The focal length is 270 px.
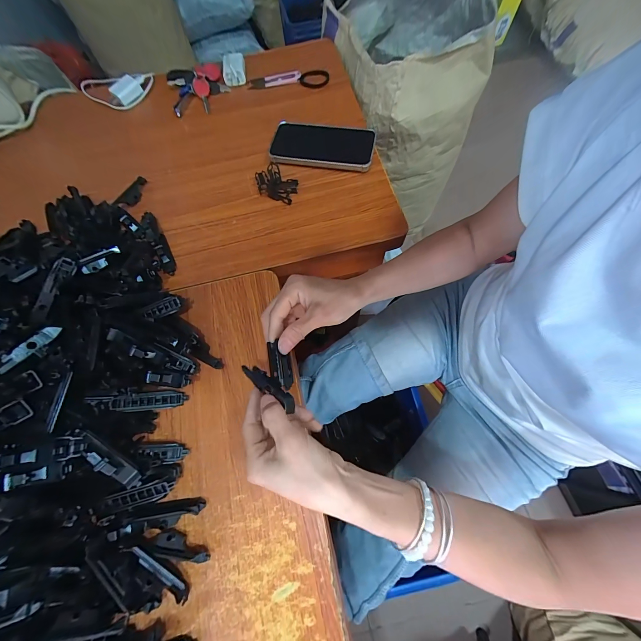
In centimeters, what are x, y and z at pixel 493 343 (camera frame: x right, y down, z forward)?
(21.7, 2.9, 34.4)

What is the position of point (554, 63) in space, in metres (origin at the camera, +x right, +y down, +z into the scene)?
(1.032, -1.134, 1.214)

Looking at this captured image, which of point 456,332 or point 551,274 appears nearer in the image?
point 551,274

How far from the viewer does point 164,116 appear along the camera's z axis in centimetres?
51.3

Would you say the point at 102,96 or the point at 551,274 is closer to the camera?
the point at 551,274

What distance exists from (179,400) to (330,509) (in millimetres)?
217

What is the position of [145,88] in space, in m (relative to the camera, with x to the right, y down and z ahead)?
(-0.346, -0.458, 0.543)

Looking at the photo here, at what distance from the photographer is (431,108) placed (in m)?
0.531

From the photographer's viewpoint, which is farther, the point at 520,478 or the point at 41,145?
the point at 41,145

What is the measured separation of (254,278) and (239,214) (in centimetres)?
11.8

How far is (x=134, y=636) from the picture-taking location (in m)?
0.258

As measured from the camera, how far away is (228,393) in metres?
0.338

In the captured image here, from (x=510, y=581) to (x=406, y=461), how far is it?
0.241m

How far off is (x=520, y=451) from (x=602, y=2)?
1.891m

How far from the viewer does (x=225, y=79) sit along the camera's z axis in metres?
0.521

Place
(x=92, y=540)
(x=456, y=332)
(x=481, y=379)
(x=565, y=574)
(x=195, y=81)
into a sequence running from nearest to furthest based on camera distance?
(x=565, y=574), (x=92, y=540), (x=481, y=379), (x=456, y=332), (x=195, y=81)

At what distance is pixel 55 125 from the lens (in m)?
0.546

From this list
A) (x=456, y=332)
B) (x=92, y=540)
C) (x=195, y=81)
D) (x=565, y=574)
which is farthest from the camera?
(x=195, y=81)

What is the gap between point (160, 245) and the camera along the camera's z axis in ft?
1.284

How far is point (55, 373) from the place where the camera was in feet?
0.916

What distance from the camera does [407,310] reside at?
0.442 metres

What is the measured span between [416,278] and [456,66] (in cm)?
47.3

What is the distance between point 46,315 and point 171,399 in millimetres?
163
